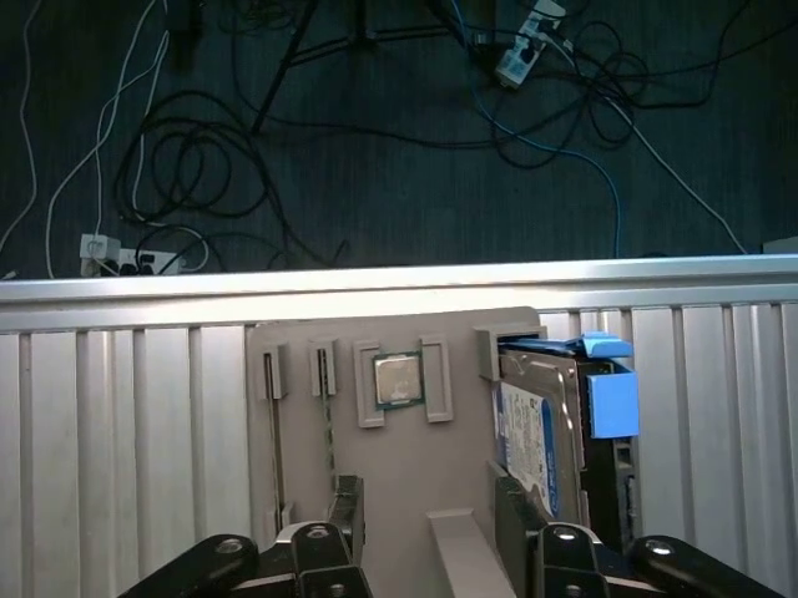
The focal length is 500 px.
Query: How wide does the hand have to open to take the processor chip at (397, 378) (centimeters)? Round it.
Result: 3
Query: Which is farther from the spot the photo was taken from, the grey tray at (455, 425) or the disk at (539, 430)?
Result: grey tray
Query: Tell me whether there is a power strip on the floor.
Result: Yes, there is.
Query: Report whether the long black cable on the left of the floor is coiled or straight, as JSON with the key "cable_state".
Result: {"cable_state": "coiled"}
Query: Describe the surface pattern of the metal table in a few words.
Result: Parallel ridges and grooves
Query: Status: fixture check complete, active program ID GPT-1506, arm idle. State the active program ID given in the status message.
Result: The active program ID is GPT-1506.
